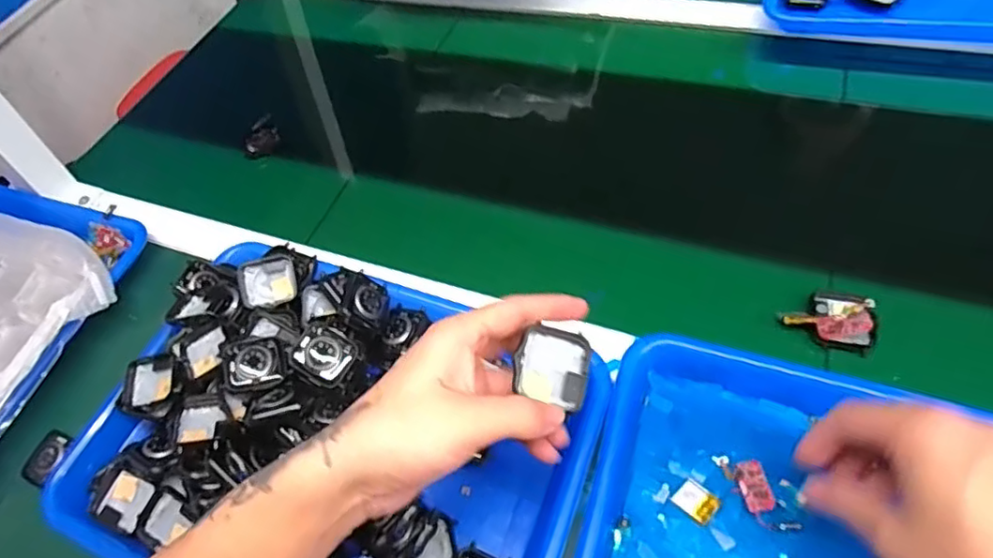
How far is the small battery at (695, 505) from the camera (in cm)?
36.0
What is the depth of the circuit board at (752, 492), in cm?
35.6
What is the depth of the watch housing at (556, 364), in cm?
31.8
